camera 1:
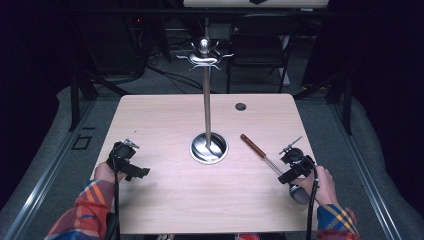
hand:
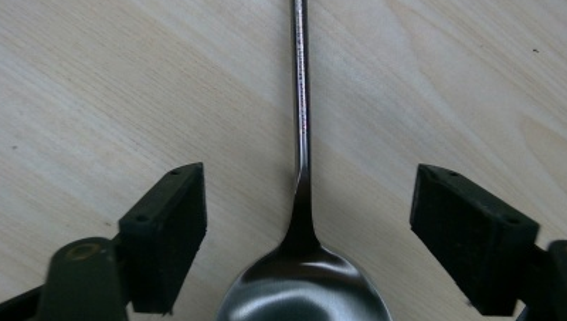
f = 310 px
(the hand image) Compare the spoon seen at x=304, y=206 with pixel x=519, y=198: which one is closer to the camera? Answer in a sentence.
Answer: Weighing the spoon seen at x=304, y=206 against pixel x=519, y=198 for camera distance, the nearer is the spoon seen at x=304, y=206.
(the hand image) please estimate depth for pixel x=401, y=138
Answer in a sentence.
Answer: Pixel x=401, y=138 has a depth from the camera of 14.7 cm.
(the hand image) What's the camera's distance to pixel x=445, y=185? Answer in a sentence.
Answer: The image puts pixel x=445, y=185 at a depth of 8.4 cm.
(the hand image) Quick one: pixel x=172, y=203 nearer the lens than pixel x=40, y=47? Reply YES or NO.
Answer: YES
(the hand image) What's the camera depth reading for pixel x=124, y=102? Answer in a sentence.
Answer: Looking through the camera, pixel x=124, y=102 is about 13.4 cm away.
